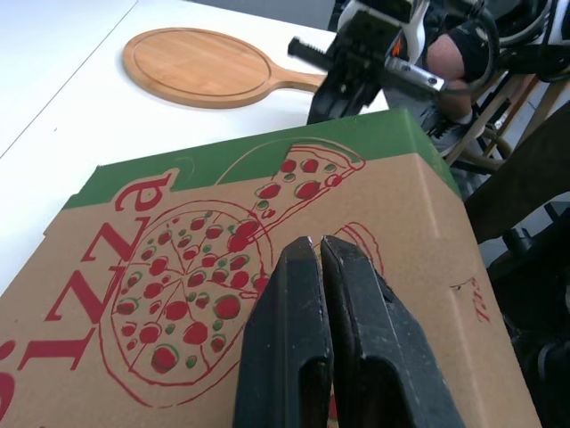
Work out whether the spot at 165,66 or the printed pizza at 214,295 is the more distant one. the spot at 165,66
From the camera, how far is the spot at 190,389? approx. 11.1 centimeters
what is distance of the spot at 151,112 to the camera approx. 37.2 centimeters
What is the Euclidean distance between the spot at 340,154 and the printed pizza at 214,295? approx. 8.0 centimeters
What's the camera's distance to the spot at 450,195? approx. 14.4 centimeters
